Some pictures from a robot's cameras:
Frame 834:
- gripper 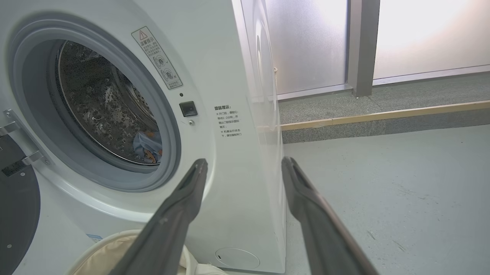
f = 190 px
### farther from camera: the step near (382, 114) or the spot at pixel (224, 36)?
It would be the step near (382, 114).

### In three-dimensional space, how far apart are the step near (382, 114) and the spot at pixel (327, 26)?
Roughly 0.577 metres in a straight line.

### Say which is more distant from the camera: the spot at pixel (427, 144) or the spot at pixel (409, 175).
It would be the spot at pixel (427, 144).

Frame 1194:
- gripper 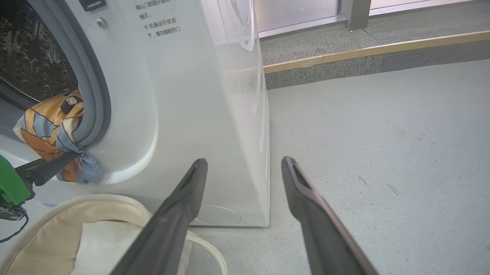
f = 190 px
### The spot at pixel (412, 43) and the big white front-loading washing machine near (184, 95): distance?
They're about 0.969 metres apart.

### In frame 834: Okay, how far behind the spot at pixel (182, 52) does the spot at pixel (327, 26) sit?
0.818 metres, approximately.

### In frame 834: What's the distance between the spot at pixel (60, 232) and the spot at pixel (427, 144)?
About 1.381 metres.

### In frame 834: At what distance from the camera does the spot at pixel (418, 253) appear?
0.467 metres.

